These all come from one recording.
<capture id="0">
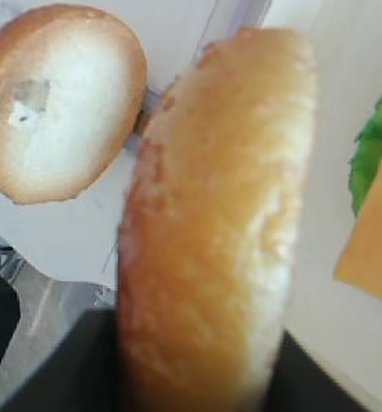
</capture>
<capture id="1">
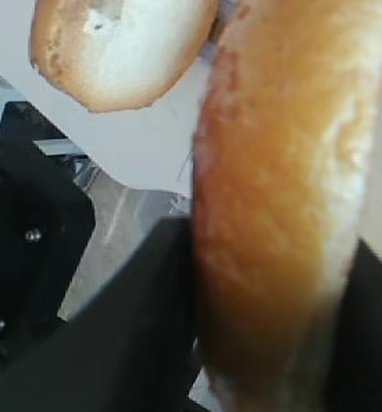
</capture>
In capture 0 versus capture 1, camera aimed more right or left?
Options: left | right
right
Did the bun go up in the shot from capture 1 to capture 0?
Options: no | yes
no
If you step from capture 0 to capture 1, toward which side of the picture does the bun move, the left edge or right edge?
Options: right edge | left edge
right edge
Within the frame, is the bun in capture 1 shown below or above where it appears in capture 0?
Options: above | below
above
